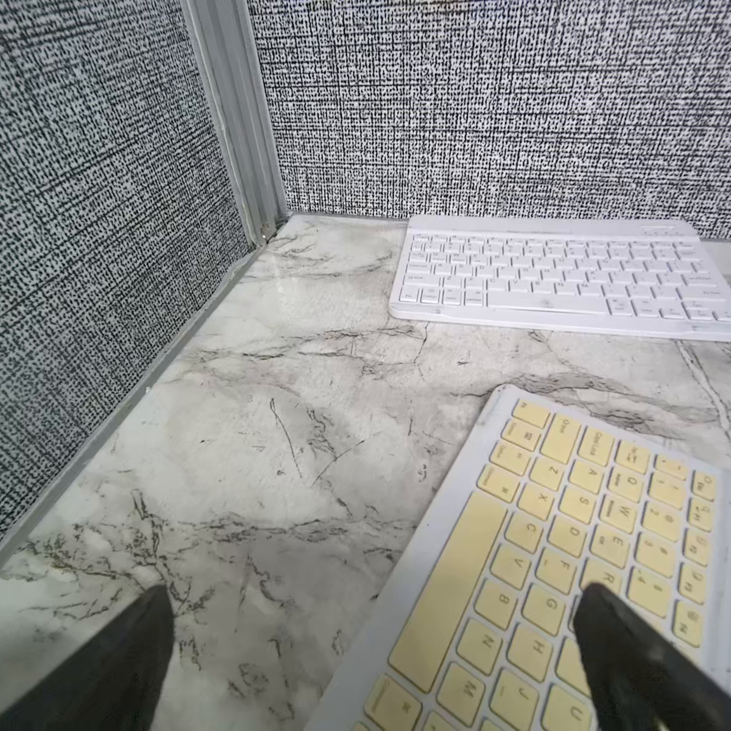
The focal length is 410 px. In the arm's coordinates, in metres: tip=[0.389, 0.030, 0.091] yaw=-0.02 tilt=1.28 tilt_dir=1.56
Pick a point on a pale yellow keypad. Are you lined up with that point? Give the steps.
Pale yellow keypad: pixel (530, 650)
Spot straight below the gripper: (379, 691)
Gap right in the image ~ 0.060 m
Gap up in the image ~ 0.011 m
Image right, in the arm's axes = (cos(yaw), sin(yaw)) = (cos(-0.02), sin(-0.02)) = (1.000, -0.020)
Image up, in the arm's axes = (-sin(yaw), cos(yaw)) = (0.020, 1.000)
Move = gap right * image right + gap up * image up = 0.060 * (1.000, -0.020) + 0.011 * (0.020, 1.000) = (0.060, 0.010) m
Goal = tip + move = (0.389, 0.030) + (0.060, 0.010) = (0.449, 0.040) m
Length of the move = sqrt(0.060**2 + 0.010**2) = 0.061 m
Lined up (within 0.02 m)? 0.061 >= 0.02, so no
